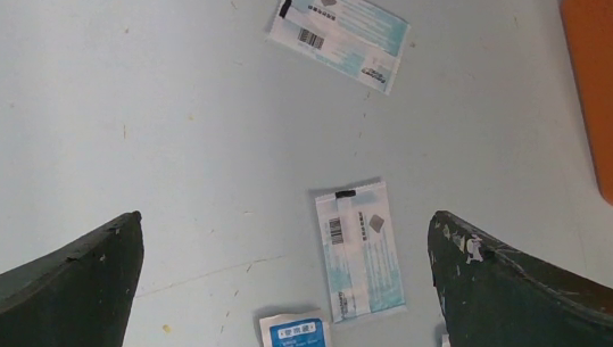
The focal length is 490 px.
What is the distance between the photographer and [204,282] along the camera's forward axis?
33.8 cm

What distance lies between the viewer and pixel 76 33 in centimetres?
30.9

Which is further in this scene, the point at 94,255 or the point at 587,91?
the point at 587,91

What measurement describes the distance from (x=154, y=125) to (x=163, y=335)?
14.1cm

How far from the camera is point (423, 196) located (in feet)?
1.292

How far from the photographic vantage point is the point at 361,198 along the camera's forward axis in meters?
0.376

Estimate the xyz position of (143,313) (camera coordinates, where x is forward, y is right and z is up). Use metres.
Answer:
(0.325, -0.109, -0.093)

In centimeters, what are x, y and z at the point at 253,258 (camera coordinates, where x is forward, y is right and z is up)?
(34.9, -3.8, -6.1)

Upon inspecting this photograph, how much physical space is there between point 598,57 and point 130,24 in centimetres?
37.3

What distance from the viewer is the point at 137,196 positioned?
0.323m

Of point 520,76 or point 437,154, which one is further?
point 520,76

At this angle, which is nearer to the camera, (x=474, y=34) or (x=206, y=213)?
(x=206, y=213)

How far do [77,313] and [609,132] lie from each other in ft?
1.474

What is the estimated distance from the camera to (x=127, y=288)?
0.439ft

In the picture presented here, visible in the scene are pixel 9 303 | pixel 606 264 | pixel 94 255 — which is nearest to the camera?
pixel 9 303

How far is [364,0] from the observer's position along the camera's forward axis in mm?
375

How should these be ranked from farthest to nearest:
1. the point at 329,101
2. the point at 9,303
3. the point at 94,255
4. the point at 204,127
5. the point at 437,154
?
1. the point at 437,154
2. the point at 329,101
3. the point at 204,127
4. the point at 94,255
5. the point at 9,303

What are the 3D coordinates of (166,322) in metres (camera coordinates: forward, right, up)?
(0.330, -0.095, -0.101)

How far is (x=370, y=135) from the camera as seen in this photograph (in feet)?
1.240

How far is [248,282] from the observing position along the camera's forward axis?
0.348 metres

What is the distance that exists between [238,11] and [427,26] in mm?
154

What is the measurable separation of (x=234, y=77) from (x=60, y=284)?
265 millimetres

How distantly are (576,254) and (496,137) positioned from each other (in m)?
0.134
